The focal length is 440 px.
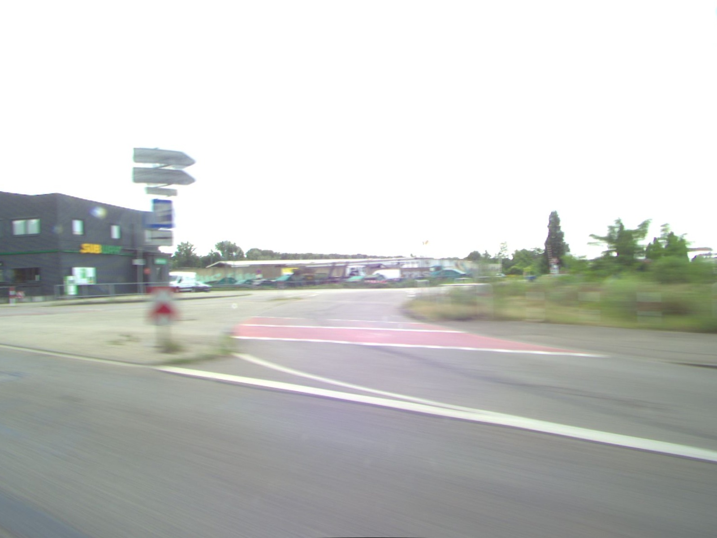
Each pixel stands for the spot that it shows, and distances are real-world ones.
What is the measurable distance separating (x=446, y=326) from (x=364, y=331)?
256 cm

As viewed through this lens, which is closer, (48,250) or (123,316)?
(123,316)

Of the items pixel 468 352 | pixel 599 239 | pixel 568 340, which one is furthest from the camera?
pixel 599 239

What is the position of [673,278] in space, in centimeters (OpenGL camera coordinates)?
(2135, -62, -2917)

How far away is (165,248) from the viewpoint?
36.4 ft

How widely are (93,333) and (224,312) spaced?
688cm

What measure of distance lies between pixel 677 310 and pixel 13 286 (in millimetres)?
35842

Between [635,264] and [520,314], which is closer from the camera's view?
[520,314]

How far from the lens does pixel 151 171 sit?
354 inches

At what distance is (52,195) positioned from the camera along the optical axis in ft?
106

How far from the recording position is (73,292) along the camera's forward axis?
3198cm

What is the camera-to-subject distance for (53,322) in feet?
51.4

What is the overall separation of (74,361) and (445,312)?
32.5 ft

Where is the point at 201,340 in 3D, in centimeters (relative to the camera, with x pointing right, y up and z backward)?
(-375, -165, -1065)

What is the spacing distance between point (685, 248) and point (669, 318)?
115 feet

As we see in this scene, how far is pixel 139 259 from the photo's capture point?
38.8 metres

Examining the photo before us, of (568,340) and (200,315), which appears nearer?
(568,340)

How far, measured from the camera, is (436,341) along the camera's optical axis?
9.96 m

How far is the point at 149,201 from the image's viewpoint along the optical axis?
8.96 m

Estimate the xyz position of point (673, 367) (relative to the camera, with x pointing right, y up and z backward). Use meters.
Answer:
(5.09, -1.53, -6.95)

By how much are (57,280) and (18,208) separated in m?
6.14

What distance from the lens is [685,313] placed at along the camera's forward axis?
37.0ft

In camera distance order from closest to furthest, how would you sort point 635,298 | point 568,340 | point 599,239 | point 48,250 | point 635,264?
1. point 568,340
2. point 635,298
3. point 48,250
4. point 635,264
5. point 599,239
